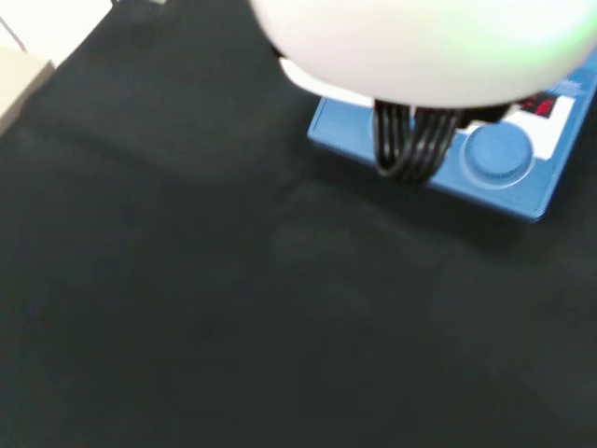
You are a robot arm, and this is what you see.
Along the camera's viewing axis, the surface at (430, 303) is fourteen inches out.
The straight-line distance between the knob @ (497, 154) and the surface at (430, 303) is four inches.
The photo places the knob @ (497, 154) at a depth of thirteen inches.
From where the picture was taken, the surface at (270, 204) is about sixteen inches away.
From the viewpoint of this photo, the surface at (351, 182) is sixteen inches away.
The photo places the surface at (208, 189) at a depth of sixteen inches.
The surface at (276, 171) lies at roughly sixteen inches from the camera.
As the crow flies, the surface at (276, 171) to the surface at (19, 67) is ten inches.
